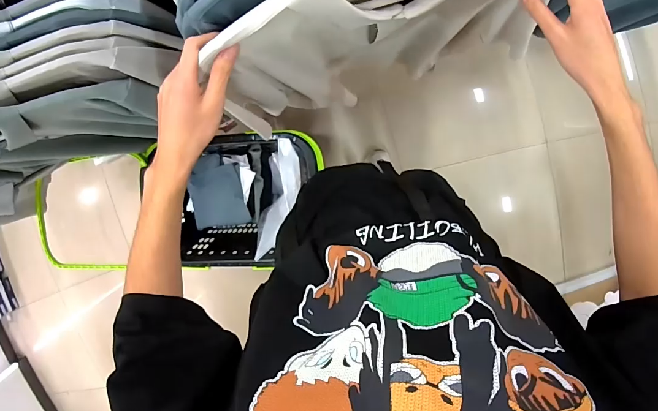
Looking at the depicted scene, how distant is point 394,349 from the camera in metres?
0.234

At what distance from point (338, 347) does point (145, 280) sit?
216 mm

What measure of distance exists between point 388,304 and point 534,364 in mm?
126

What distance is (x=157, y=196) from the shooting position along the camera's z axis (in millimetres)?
359

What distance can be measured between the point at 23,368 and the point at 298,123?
7.528 ft

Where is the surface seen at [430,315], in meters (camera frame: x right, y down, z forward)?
(0.078, 0.084, 0.273)

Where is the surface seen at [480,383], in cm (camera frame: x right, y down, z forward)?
(9.4, 10.7, 20.0)

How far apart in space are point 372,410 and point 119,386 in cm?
25.2

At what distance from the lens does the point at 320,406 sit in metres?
0.221

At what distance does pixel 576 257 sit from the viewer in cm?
138.3

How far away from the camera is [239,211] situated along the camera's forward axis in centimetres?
115.1

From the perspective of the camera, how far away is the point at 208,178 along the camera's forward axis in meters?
1.140

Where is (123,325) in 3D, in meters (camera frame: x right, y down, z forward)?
(-0.225, 0.122, 0.351)

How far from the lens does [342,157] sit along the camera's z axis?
1.364m

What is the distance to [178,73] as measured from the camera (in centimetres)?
33.6

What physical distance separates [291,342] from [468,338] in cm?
14.7

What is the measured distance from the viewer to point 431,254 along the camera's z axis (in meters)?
0.341

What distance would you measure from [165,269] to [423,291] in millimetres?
260
